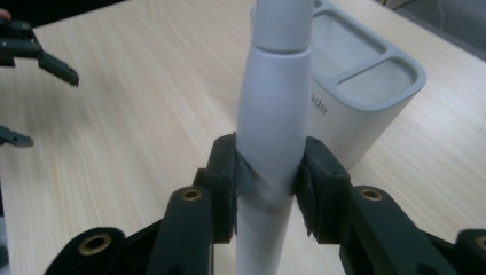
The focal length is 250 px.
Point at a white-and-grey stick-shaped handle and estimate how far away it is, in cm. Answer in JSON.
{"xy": [272, 120], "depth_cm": 7.8}
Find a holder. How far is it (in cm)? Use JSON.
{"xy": [358, 103], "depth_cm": 16.1}
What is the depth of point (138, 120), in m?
0.298
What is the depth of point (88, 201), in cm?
24.6
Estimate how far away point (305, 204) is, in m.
0.085
